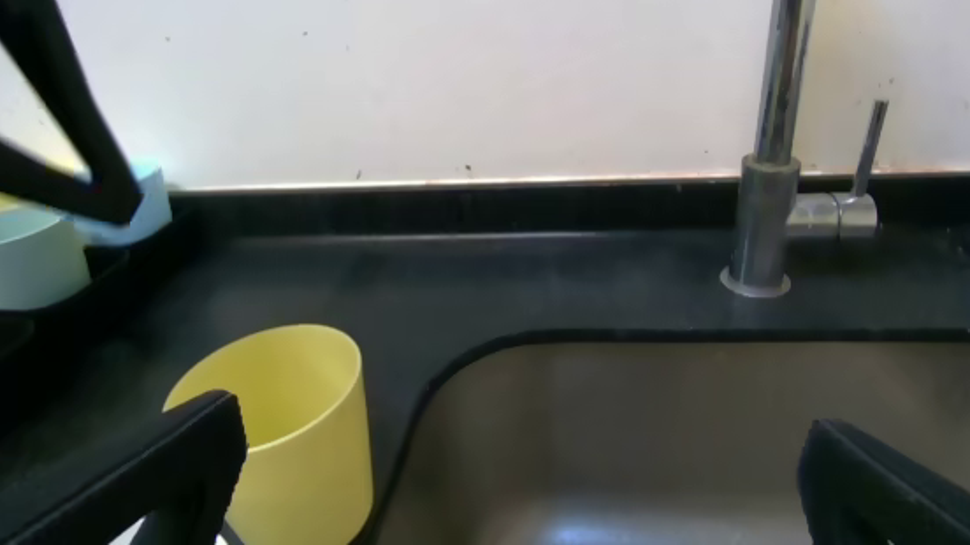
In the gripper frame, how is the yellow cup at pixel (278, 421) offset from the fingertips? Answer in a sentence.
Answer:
It's 117 mm left, 129 mm down and 125 mm forward in the gripper's frame.
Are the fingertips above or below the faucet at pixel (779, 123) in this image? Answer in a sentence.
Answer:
In the image, the fingertips are below the faucet at pixel (779, 123).
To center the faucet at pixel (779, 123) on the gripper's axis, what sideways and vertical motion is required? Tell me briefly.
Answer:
It's 163 mm right and 38 mm down.
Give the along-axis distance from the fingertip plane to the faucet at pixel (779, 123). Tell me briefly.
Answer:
Estimated 297 mm.
